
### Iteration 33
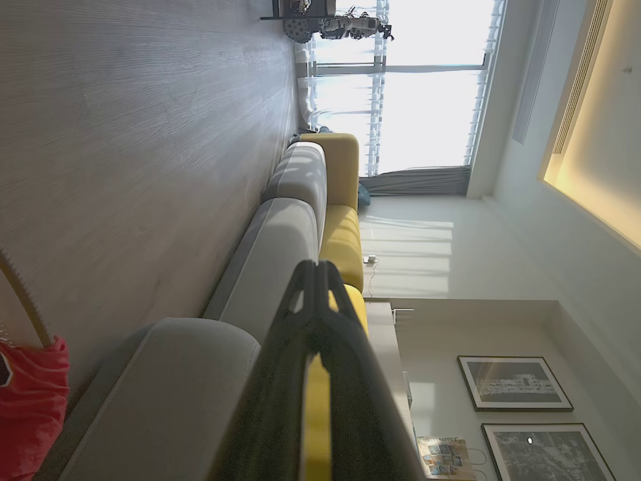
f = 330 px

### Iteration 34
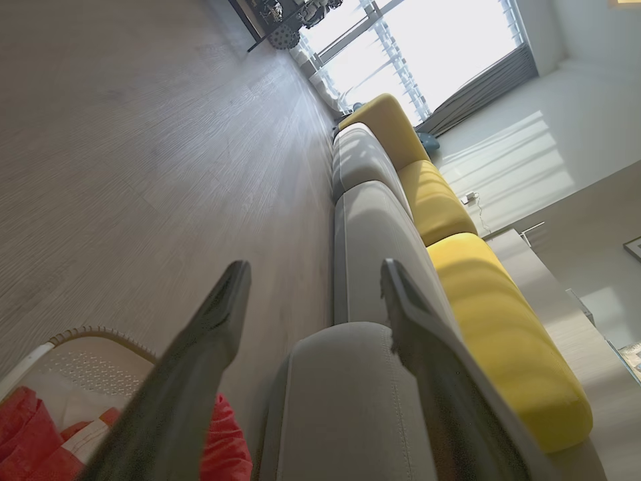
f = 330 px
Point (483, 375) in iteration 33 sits 2.37 m from the camera.

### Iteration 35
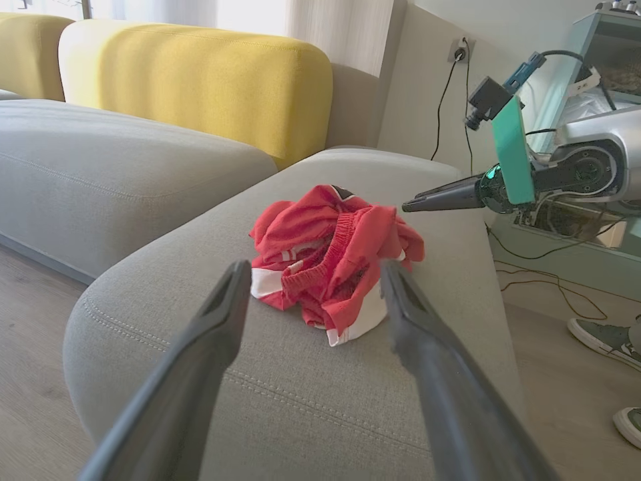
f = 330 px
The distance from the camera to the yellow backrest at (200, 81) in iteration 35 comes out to 1.09 m.

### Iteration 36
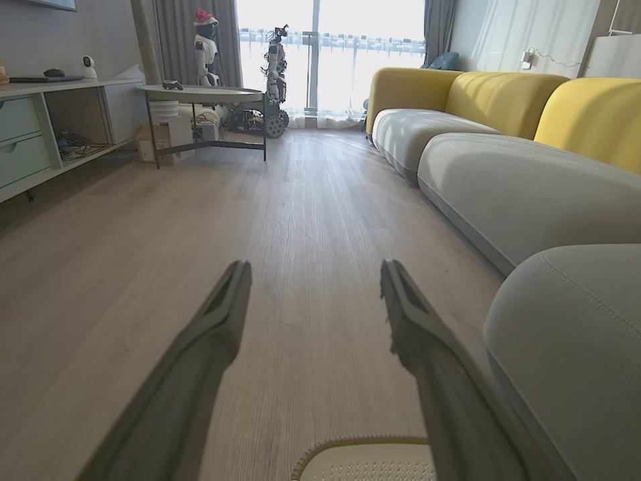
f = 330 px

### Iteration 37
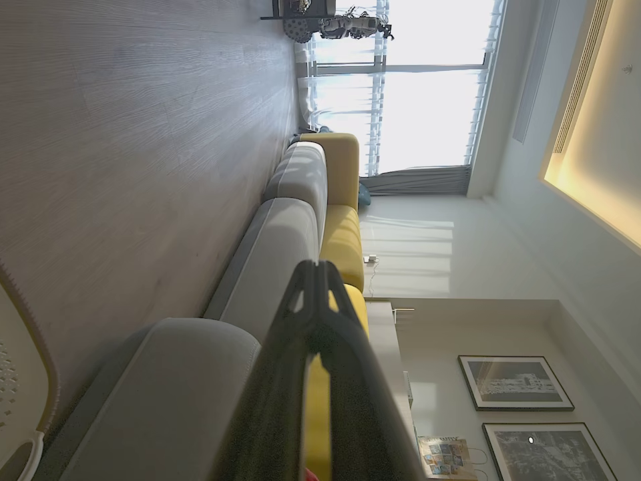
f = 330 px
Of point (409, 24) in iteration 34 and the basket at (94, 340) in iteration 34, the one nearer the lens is the basket at (94, 340) in iteration 34.
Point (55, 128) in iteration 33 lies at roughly 0.55 m from the camera.
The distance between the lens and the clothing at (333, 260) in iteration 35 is 0.34 m.
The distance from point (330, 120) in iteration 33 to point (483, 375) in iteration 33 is 2.96 m.
